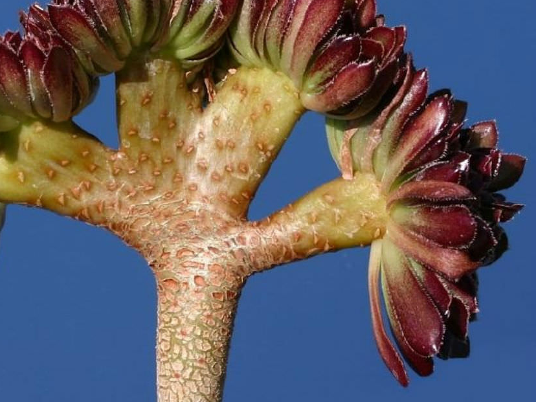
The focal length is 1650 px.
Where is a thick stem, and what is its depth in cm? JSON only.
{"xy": [241, 136], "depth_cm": 50.5}
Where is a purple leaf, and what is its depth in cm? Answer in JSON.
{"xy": [377, 319], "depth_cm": 49.3}
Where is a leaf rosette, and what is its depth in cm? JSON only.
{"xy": [427, 215], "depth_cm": 46.9}
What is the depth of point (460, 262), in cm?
46.4
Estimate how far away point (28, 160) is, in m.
0.499
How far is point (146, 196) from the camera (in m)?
0.505
